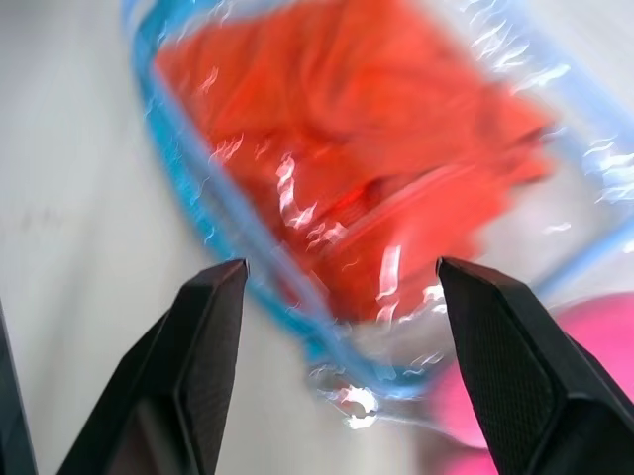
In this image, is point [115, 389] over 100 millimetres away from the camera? No.
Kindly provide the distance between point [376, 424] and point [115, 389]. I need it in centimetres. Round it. Approximately 14 centimetres.
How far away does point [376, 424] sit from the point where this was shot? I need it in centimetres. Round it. Looks like 17 centimetres.
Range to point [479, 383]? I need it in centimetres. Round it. Around 8 centimetres.
